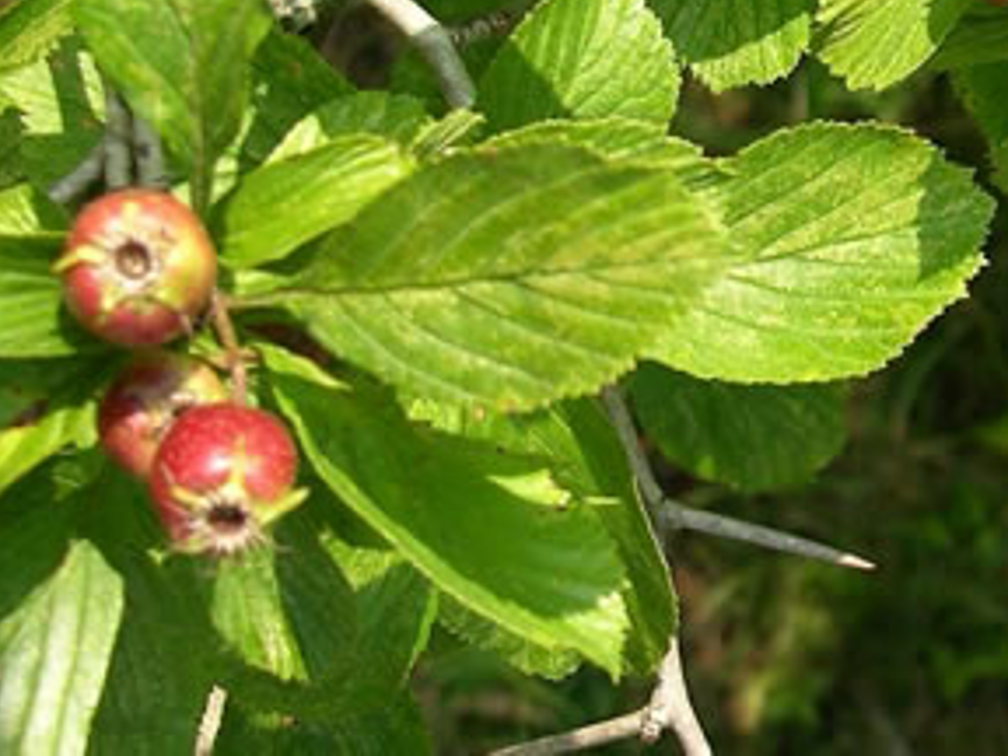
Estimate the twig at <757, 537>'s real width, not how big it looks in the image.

approx. 0.2 cm

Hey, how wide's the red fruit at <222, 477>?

approx. 1.4 cm

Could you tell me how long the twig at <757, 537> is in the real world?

approx. 2.5 cm

